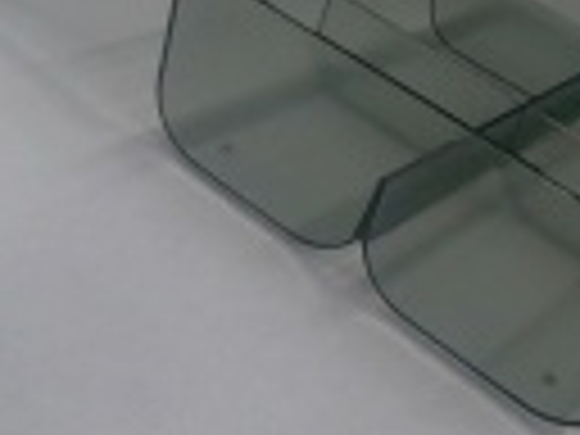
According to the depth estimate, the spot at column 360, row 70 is 0.191m from the camera.
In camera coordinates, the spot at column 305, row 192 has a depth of 0.213m.
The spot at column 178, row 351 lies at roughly 0.181m from the camera.
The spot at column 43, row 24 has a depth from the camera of 0.262m.
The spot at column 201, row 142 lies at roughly 0.225m from the camera.
